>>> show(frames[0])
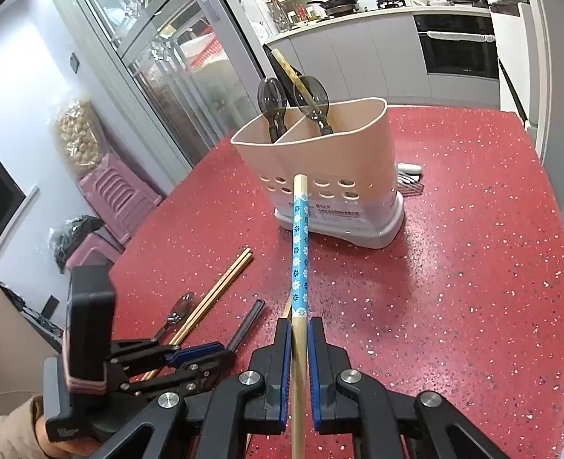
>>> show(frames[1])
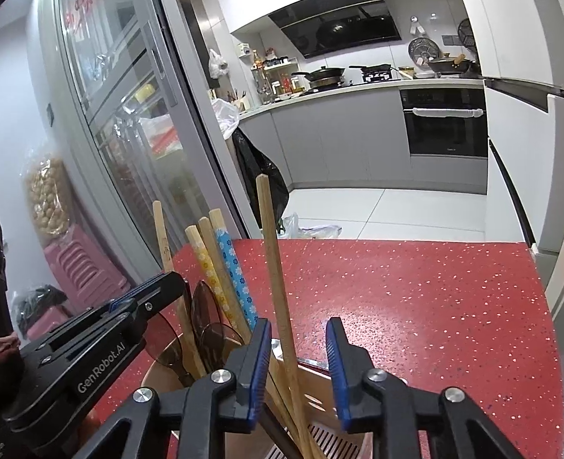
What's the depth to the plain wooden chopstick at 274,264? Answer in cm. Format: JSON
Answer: {"result_cm": 14.2}
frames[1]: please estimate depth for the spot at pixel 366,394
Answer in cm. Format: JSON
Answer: {"result_cm": 6.7}
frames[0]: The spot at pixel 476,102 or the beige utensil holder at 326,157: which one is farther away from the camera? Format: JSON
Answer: {"result": "spot at pixel 476,102"}
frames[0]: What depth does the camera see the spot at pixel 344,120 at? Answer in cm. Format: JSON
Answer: {"result_cm": 24.0}
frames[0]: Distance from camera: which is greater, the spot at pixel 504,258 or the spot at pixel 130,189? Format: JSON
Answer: {"result": "spot at pixel 130,189"}
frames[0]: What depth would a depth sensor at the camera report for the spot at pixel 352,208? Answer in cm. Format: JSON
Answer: {"result_cm": 23.6}
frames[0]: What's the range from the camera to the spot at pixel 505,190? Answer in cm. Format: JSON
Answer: {"result_cm": 23.1}
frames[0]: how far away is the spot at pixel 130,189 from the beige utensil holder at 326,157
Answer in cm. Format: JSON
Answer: {"result_cm": 149.5}
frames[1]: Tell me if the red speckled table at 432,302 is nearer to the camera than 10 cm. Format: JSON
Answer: {"result": false}
